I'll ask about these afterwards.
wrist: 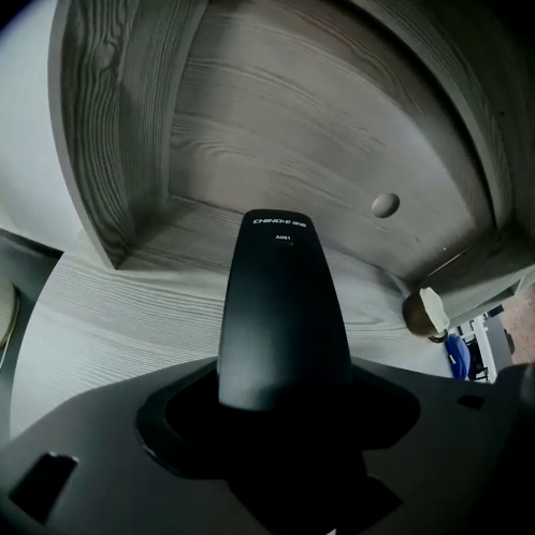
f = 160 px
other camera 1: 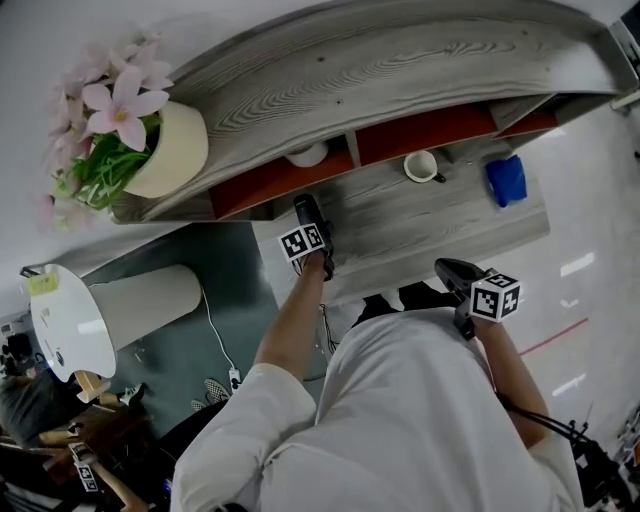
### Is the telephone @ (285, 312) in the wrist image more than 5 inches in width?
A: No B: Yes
A

